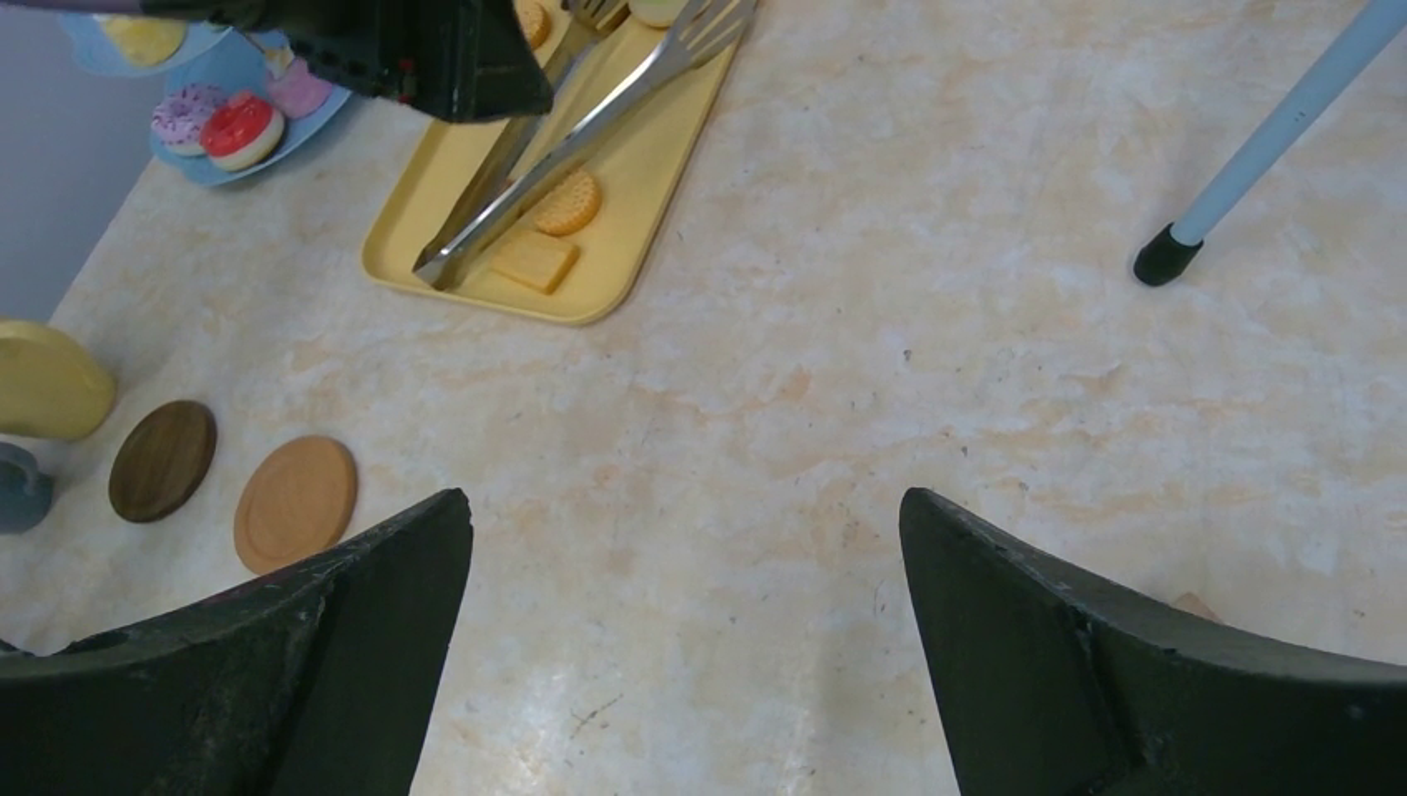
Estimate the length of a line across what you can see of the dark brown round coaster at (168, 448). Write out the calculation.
Real size ≈ 9.0 cm
Edge pixels: (126, 517), (201, 404)
Size in pixels = √((201 − 126)² + (517 − 404)²) = 136 px
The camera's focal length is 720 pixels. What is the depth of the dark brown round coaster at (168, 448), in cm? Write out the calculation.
Depth = focal length × real size / size in pixels = 720 × 9.0 / 136 = 47.6 cm
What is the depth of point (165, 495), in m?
0.484
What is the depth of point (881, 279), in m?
0.378
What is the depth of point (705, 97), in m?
0.461
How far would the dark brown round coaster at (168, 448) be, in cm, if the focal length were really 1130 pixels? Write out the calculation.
Depth = focal length × real size / size in pixels = 1130 × 9.0 / 136 = 74.8 cm
